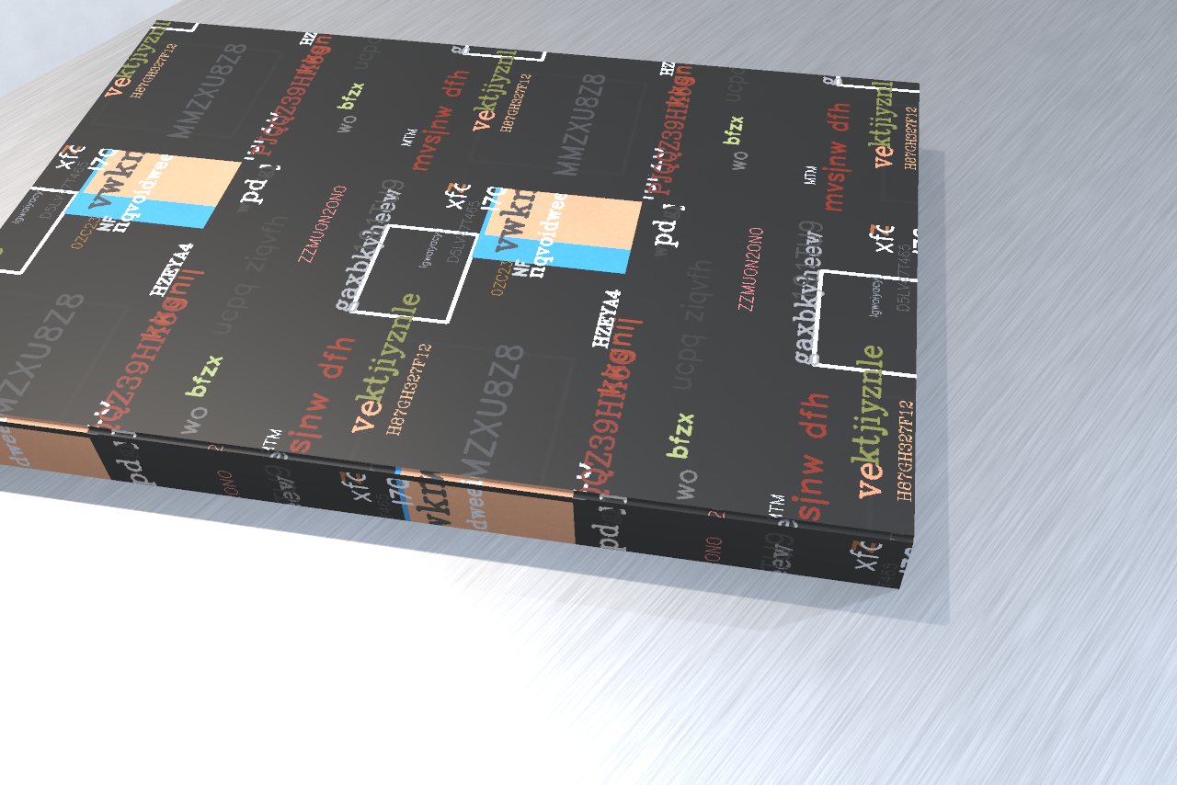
Estimate the distance between the camera and point [105, 189]. (in centimeters) Format: JSON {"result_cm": 29.7}
Estimate the distance between the camera and point [907, 583]. (in centimeters) Format: JSON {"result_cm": 23.7}
Estimate the distance between the camera and point [178, 612]. (in centimeters) Format: JSON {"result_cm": 23.7}
Estimate the distance between the camera and point [660, 135]. (in centimeters) Format: JSON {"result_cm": 30.6}
Estimate the distance between the camera and point [226, 326]. (in centimeters) Format: JSON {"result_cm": 26.5}
